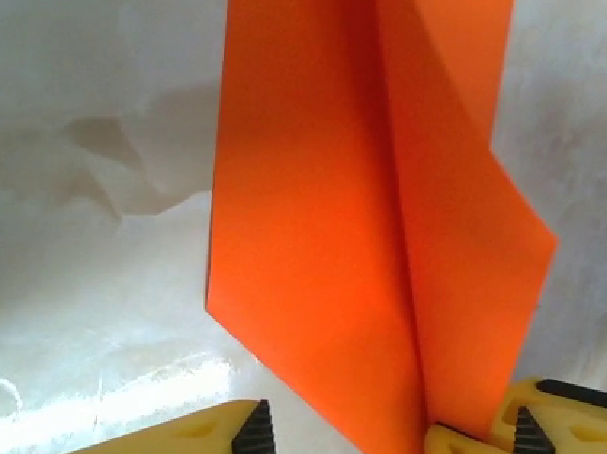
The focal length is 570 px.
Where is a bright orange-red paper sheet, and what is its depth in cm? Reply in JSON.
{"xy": [378, 260], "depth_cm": 16.9}
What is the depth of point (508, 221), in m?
0.138
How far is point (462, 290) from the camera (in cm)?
15.5
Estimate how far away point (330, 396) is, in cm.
16.7
